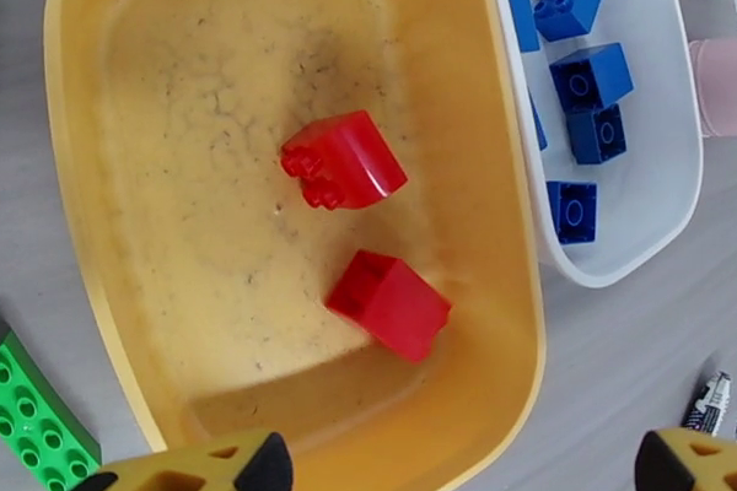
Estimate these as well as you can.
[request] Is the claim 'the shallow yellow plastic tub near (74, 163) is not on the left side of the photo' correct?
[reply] no
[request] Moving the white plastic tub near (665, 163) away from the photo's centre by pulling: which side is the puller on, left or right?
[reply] right
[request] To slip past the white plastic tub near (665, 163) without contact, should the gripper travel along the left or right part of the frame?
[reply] left
